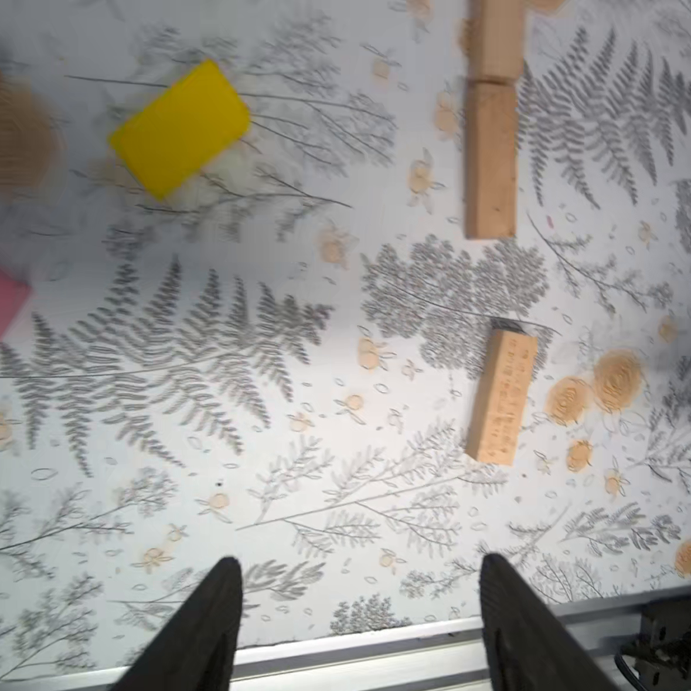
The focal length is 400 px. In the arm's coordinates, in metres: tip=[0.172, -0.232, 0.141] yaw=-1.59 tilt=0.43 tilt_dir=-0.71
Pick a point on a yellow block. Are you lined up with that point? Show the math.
Yellow block: at (195, 120)
Going straight down, the gripper lands at: (290, 413)
Error right in the image ≈ -0.041 m
Error up in the image ≈ 0.134 m
Image right, in the arm's axes = (cos(yaw), sin(yaw)) = (cos(-1.59), sin(-1.59)) = (-0.019, -1.000)
Image up, in the arm's axes = (-sin(yaw), cos(yaw)) = (1.000, -0.019)
Move = error right × image right + error up × image up = -0.041 × (-0.019, -1.000) + 0.134 × (1.000, -0.019) = (0.135, 0.038) m
Target = tip + move = (0.172, -0.232) + (0.135, 0.038) = (0.307, -0.194) m
Length of the move = √(0.135² + 0.038²) = 0.140 m
Lined up (within 0.02 m)? 0.140 ≥ 0.02, so no
